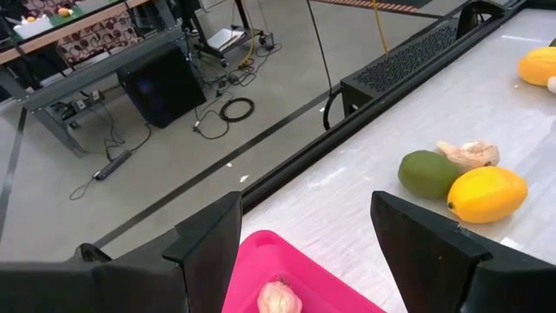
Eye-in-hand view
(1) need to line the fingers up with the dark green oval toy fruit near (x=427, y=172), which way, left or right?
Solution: Right.
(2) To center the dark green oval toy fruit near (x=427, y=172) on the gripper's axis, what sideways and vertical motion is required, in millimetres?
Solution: Right by 142 millimetres; down by 57 millimetres.
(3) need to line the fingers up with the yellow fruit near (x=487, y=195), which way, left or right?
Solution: Right.
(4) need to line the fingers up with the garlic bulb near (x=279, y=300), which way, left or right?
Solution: Left.
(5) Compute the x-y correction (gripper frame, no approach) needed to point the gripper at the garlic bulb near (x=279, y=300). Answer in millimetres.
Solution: Left by 11 millimetres; down by 140 millimetres.
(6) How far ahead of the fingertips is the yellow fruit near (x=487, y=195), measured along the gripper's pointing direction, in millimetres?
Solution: 133 millimetres.
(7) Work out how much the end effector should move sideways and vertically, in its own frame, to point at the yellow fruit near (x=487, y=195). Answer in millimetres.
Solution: Right by 179 millimetres; down by 63 millimetres.
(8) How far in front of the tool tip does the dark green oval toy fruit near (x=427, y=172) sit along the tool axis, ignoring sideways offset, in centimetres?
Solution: 17.3 centimetres.
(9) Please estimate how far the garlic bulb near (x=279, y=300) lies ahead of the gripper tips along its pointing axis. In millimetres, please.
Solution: 88 millimetres.
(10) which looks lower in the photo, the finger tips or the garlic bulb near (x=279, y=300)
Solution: The garlic bulb near (x=279, y=300).
